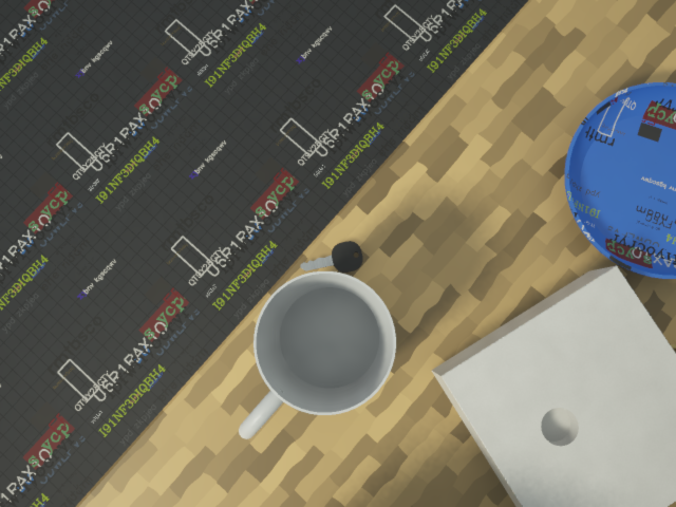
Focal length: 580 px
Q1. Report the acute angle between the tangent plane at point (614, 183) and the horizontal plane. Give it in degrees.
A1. 0 deg

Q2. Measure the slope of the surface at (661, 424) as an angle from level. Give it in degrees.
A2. 0 deg

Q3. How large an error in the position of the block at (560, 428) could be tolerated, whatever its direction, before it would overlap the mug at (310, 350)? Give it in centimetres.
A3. 3.6 centimeters

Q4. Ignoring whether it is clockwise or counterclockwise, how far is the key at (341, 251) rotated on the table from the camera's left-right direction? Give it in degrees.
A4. 12 deg

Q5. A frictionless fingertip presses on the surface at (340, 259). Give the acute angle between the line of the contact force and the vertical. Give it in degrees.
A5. 0 deg

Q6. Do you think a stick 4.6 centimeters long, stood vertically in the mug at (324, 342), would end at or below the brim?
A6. Yep

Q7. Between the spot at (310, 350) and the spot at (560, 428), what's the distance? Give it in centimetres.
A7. 17.0 centimeters

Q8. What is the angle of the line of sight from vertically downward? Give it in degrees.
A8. 7 deg

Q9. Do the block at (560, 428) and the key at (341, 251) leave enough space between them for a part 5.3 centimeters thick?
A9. Yep

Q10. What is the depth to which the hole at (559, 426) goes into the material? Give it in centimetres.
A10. 1.3 centimeters

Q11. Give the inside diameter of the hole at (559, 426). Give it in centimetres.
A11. 2.3 centimeters

